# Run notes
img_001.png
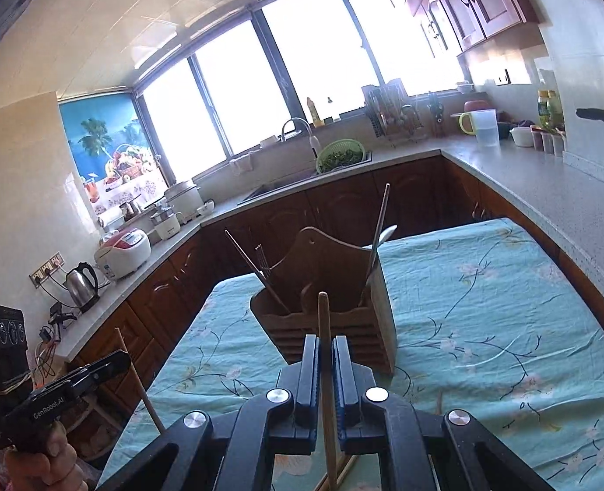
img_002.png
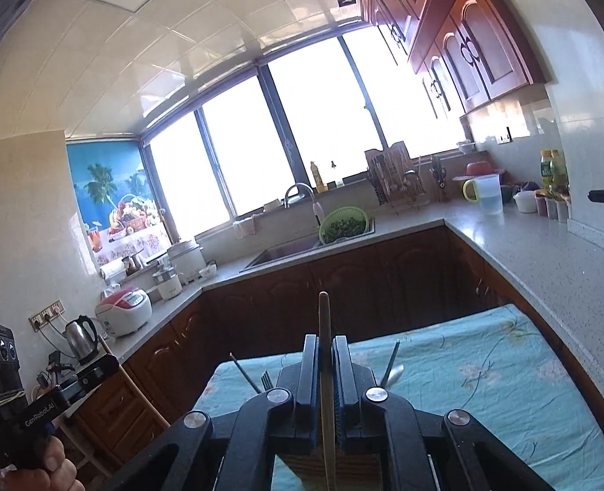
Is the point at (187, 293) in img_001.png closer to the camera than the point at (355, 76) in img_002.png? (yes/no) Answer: yes
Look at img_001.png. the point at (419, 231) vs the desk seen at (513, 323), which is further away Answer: the point at (419, 231)
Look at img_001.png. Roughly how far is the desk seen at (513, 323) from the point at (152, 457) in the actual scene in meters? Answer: 0.39 m
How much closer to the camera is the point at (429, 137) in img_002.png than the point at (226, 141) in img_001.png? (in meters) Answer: 0.42 m
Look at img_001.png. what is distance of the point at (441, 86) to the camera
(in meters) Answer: 1.47 m
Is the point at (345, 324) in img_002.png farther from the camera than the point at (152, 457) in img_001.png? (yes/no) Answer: yes
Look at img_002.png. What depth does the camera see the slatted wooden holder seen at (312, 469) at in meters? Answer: 0.26 m
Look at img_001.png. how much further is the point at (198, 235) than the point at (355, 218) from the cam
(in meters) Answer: 0.21 m
